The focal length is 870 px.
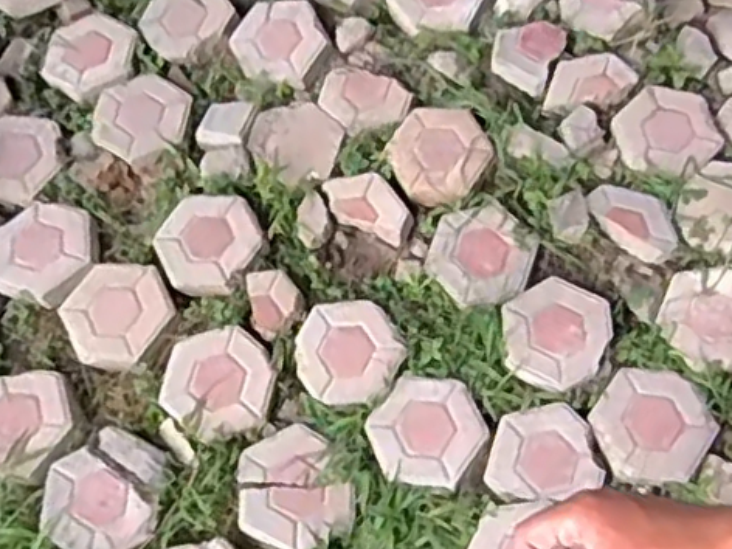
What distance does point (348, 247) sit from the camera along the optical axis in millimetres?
1749

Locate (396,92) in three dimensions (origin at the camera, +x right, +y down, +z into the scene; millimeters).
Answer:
(64, -380, 1822)

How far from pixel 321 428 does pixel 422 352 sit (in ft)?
0.75

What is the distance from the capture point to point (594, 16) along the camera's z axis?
1.83 metres

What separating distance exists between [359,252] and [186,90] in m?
0.52

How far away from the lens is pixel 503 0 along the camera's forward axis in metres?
1.91

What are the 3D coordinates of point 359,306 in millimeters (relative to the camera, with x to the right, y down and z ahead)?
(-12, 60, 1644)

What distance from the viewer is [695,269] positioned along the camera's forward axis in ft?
5.28

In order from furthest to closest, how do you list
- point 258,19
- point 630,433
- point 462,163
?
point 258,19 → point 462,163 → point 630,433

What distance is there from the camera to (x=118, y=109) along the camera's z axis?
6.005 ft

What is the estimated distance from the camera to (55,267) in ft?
5.57

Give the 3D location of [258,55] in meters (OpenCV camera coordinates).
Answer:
(-0.229, -0.469, 1.887)

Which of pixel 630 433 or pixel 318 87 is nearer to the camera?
pixel 630 433

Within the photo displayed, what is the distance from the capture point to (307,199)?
5.766 ft

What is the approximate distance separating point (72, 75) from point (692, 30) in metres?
1.32

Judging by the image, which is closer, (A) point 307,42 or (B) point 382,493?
(B) point 382,493

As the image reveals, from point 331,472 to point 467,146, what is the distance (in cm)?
69.5

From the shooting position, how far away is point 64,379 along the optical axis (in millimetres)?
1633

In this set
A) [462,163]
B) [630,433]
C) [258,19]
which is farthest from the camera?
[258,19]

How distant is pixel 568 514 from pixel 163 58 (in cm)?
165.2

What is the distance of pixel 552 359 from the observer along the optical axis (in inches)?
61.54

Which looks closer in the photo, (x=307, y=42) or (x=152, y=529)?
(x=152, y=529)

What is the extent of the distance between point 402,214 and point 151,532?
0.75 m
